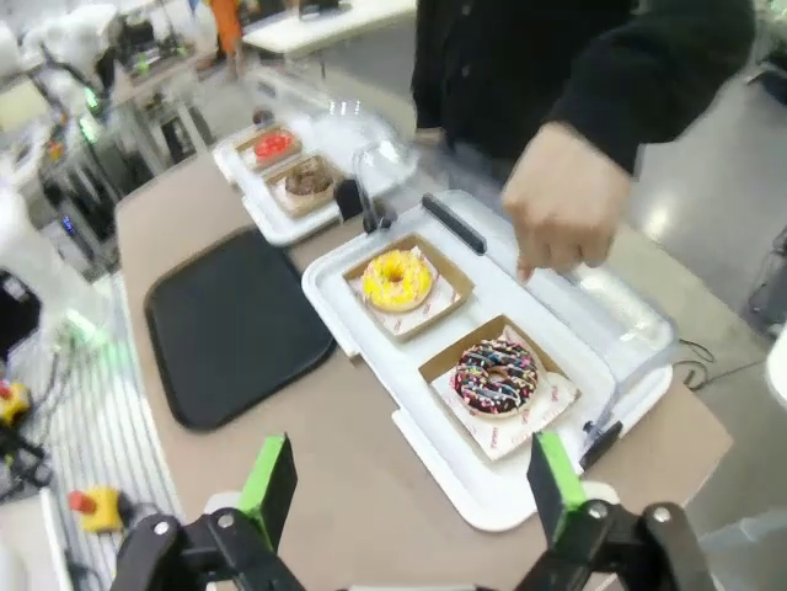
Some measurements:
Q: In this image, is the yellow donut seen at [397, 280] narrower than 4cm?
A: No
Q: Tell me how far into the scene the yellow donut seen at [397, 280] sits, measured from the camera. I need it in centimetres. Tell me briefly.
A: Somewhere near 57cm.
Q: distance from camera to the tray seen at [487, 491], in centimetres? Tell me briefly.
A: Looks like 40cm.
